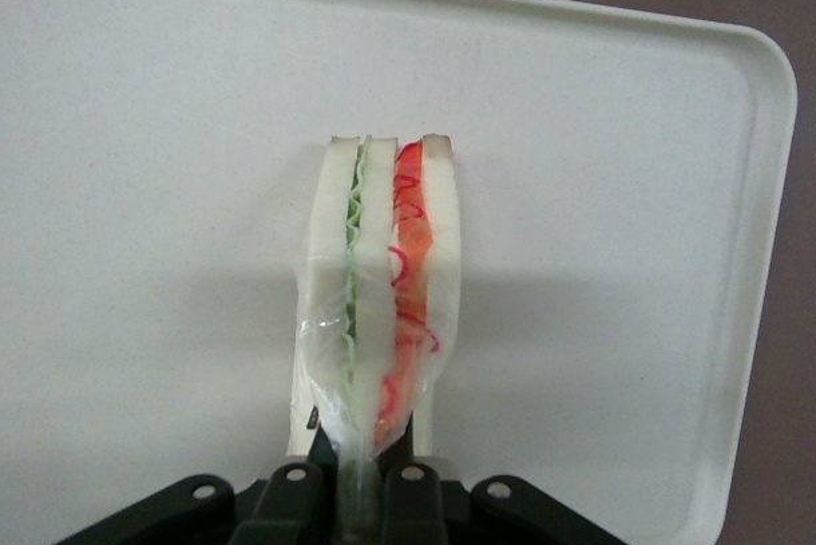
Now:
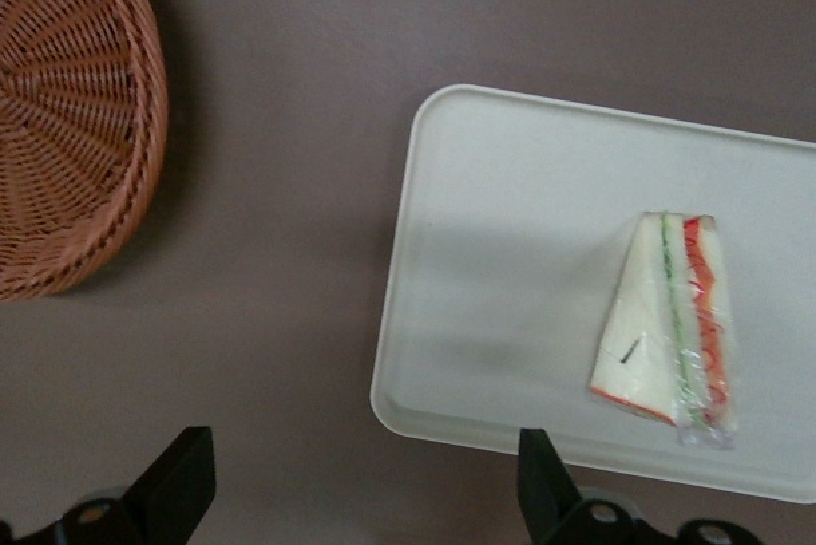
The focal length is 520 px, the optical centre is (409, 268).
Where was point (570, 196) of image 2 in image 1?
[189, 128]
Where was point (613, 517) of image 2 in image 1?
on the gripper
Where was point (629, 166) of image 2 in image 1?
[282, 67]
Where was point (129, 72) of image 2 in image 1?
out of view
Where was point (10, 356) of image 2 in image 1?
out of view
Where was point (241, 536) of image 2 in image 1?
out of view
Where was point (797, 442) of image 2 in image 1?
[642, 485]
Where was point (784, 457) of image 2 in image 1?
[629, 512]
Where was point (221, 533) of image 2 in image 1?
out of view
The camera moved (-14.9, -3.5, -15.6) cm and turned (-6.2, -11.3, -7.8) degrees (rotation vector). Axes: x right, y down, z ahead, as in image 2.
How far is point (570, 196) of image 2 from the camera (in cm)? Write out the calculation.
In image 1: (189, 128)
Lens distortion: small
Without the rotation = (189, 128) rotated by (6.2, 11.3, 7.8) degrees = (320, 54)
Disparity in x = 320 − 570 = -250 px
Pixels from centre = 320 − 409 = -89 px
Depth = (focal length × move right − pixels from centre × move ahead) / disparity = (520 × (-14.9) − (-89) × (-15.6)) / (-250) = (-7748 − 1388.4) / (-250) = -9136.4 / (-250) = 36.5 cm
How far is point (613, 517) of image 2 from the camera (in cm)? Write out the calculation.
In image 1: it moves with the camera, so can't triangulate
Estimated depth ≈ 10.1 cm
